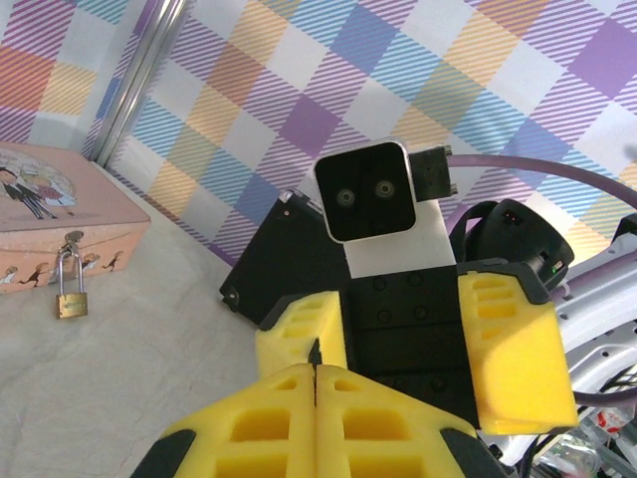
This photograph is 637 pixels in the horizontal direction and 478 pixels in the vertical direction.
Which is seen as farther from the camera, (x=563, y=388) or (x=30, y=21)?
(x=30, y=21)

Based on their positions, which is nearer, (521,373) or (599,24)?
(521,373)

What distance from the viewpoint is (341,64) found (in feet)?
2.297

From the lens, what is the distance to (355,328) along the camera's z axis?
7.00 inches

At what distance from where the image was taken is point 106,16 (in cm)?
64.5

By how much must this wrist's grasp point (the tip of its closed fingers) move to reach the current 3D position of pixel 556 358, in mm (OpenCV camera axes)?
(63, -5, 8)

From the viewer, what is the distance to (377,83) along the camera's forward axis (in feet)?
2.280

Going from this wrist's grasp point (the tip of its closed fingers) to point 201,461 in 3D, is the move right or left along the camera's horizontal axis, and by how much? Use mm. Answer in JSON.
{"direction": "left", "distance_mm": 17}

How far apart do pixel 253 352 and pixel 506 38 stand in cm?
64.5

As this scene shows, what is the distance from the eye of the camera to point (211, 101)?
2.506 feet

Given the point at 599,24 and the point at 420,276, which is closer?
the point at 420,276

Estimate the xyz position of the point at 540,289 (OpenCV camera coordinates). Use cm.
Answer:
(7.0, 1.5, 12.0)

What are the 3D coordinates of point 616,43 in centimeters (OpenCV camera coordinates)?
(47.8, -31.0, 61.1)

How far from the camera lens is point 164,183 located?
2.688 feet

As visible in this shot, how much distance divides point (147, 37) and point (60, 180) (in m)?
0.394

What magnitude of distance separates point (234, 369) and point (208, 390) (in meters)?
0.059

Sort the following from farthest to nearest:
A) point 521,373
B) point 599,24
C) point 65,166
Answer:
point 599,24 → point 65,166 → point 521,373

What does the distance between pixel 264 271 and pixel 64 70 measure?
46.7 cm

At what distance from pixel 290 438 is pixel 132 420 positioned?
1.257ft

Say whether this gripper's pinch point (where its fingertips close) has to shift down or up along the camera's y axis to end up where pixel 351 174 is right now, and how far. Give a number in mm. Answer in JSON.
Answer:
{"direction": "up", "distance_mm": 65}

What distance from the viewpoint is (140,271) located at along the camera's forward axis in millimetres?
575

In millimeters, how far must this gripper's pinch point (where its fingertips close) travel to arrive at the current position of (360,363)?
88

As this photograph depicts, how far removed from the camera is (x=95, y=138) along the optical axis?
2.595 ft

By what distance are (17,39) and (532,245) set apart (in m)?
0.686

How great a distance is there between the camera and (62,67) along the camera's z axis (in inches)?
24.70

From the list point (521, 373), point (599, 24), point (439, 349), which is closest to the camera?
point (521, 373)

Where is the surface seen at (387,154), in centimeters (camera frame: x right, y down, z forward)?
(3.3, -3.7, 17.1)
